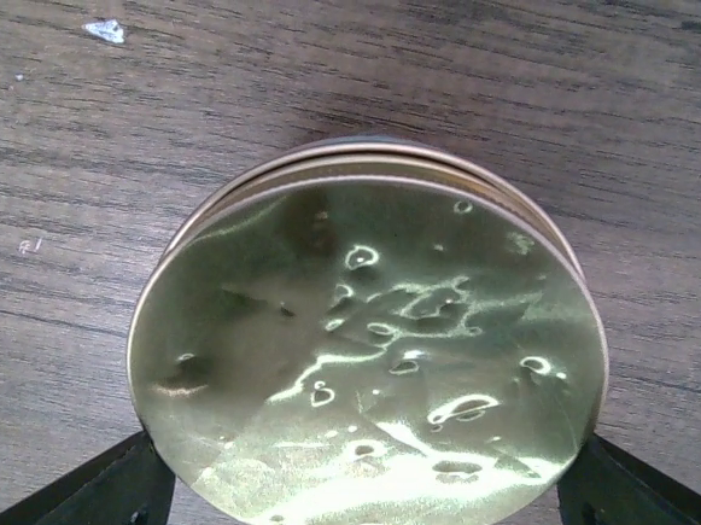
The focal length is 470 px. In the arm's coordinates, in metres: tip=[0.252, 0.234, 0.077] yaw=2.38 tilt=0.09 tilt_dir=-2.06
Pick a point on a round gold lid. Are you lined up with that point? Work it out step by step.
Round gold lid: at (364, 363)
Going straight down, the gripper lands at: (363, 459)
Offset right in the image ~ 0.000 m
Offset up in the image ~ 0.026 m
Image right, in the arm's axes = (cos(yaw), sin(yaw)) = (cos(2.38), sin(2.38)) = (-0.724, 0.690)
Image up, in the arm's axes = (-sin(yaw), cos(yaw)) = (-0.690, -0.724)
Move = offset right * image right + offset up * image up = 0.000 * (-0.724, 0.690) + 0.026 * (-0.690, -0.724) = (-0.018, -0.019) m
New position = tip + move = (0.252, 0.234) + (-0.018, -0.019) = (0.234, 0.215) m
Length of the move = sqrt((-0.018)**2 + (-0.019)**2) = 0.026 m
Lined up (within 0.02 m)? 0.026 >= 0.02, so no
